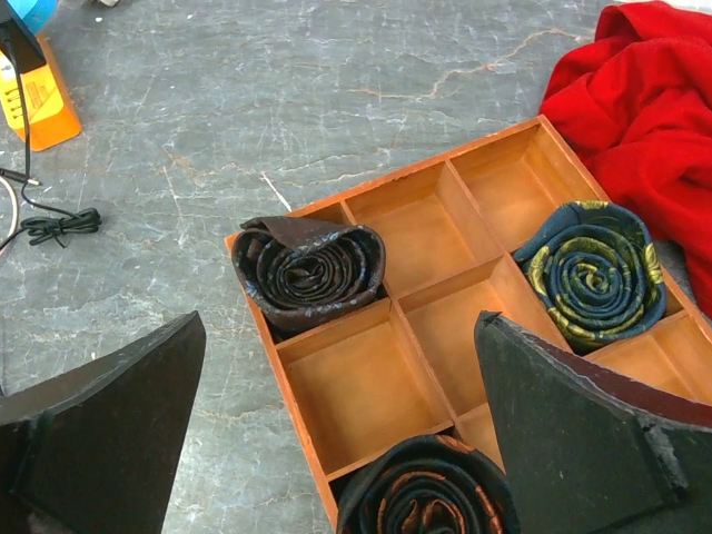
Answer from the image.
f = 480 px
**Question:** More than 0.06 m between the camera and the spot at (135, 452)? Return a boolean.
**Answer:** true

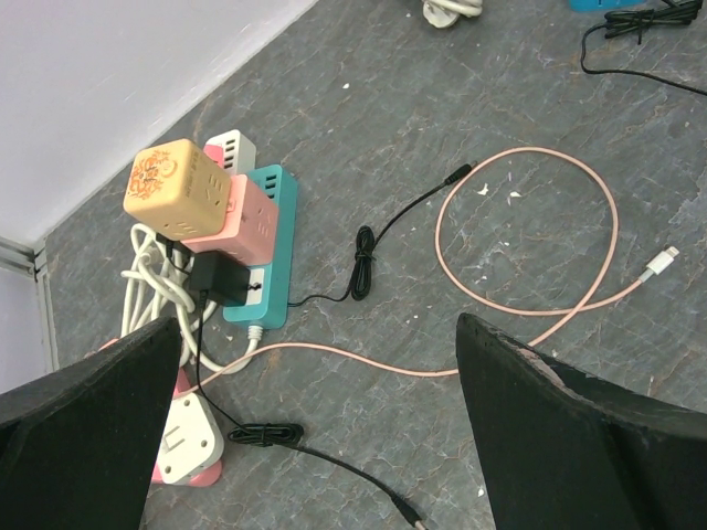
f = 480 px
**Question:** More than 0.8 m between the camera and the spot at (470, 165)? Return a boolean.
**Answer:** false

